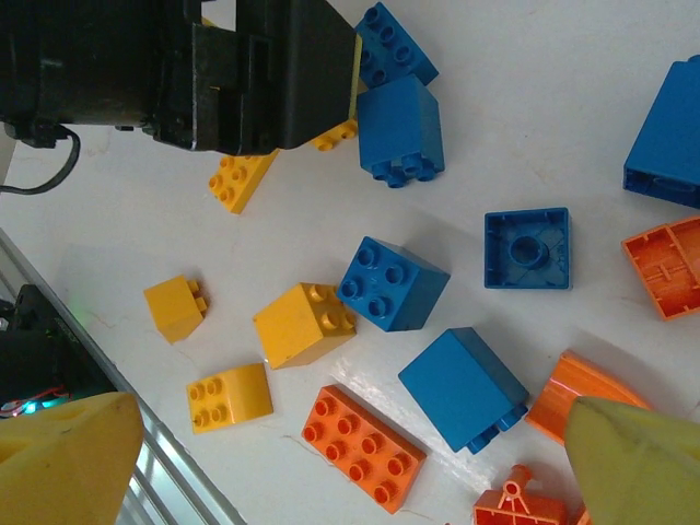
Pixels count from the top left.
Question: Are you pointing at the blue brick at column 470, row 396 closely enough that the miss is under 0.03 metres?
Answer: no

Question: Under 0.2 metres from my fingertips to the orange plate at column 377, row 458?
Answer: yes

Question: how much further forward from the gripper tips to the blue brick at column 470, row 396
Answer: Around 5.8 centimetres forward.

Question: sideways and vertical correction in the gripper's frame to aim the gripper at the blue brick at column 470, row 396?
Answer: The gripper should go 4.6 centimetres right and 5.0 centimetres down.

